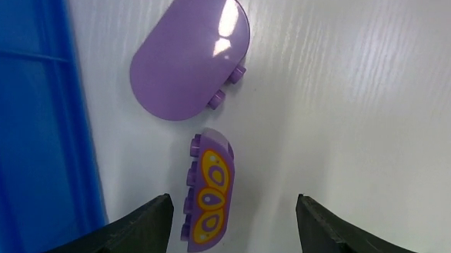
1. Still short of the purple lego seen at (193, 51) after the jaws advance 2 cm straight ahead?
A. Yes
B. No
A.
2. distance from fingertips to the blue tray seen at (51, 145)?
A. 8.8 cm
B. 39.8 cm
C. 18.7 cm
A.
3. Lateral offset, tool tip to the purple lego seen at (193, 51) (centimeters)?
Left by 1.7 cm
